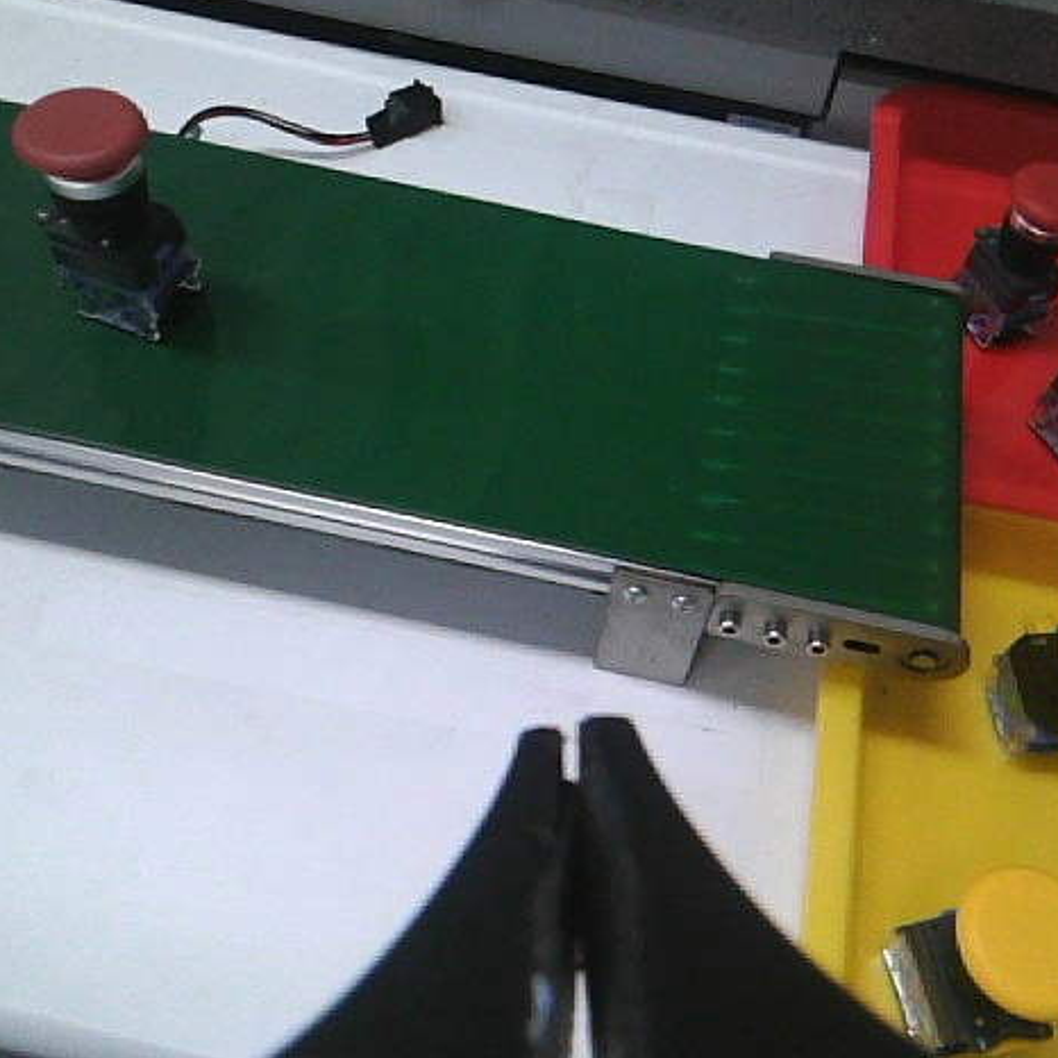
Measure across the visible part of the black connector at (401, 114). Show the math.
Actual size ~ 4.0 cm
Endpoints: (369, 128), (440, 98)
Size in pixels = sqrt((440 - 369)**2 + (128 - 98)**2) = 77 px
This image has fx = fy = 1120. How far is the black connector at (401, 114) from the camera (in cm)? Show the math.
Depth = focal length * actual size / size in pixels = 1120 * 4.0 / 77 = 58.2 cm
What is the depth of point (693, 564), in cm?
35.3
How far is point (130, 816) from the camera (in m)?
0.37
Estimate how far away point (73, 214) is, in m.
0.35
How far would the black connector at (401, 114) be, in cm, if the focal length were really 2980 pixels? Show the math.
Depth = focal length * actual size / size in pixels = 2980 * 4.0 / 77 = 154.8 cm
